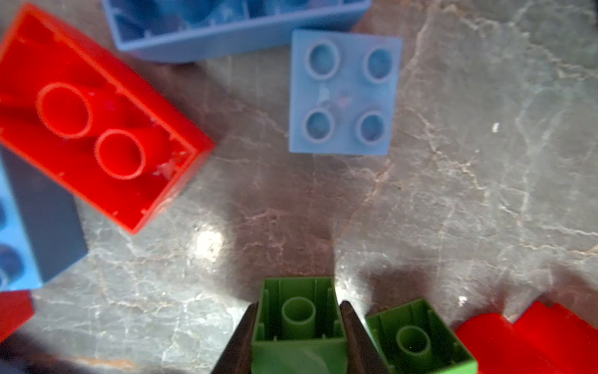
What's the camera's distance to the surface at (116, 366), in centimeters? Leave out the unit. 10.6
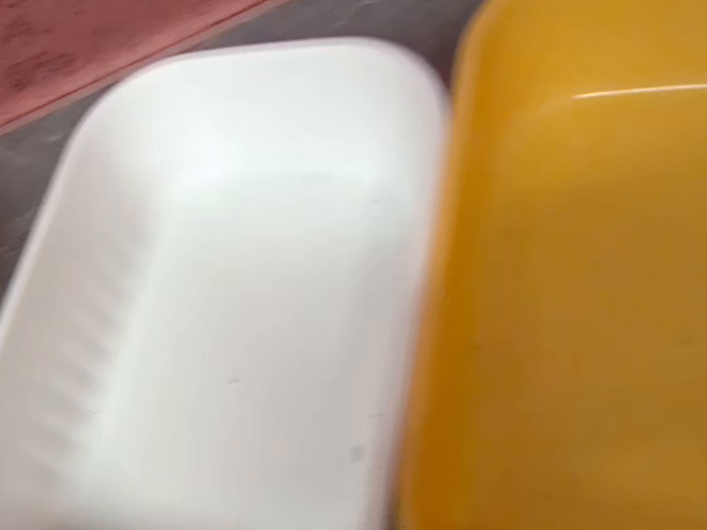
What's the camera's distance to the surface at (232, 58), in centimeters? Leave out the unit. 28.4
